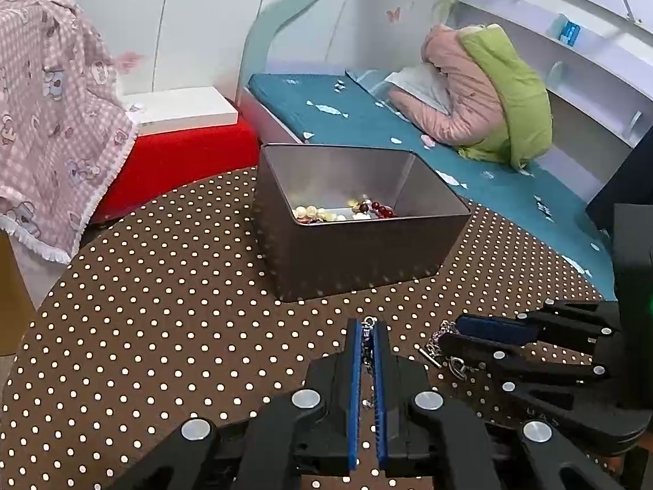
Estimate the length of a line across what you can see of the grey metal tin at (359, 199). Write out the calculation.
Actual size ≈ 11.7 cm
Endpoints: (352, 146), (372, 287)
Size in pixels = √((372 - 352)² + (287 - 146)²) = 142 px
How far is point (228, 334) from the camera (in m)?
0.198
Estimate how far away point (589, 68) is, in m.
1.251
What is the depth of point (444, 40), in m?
1.276
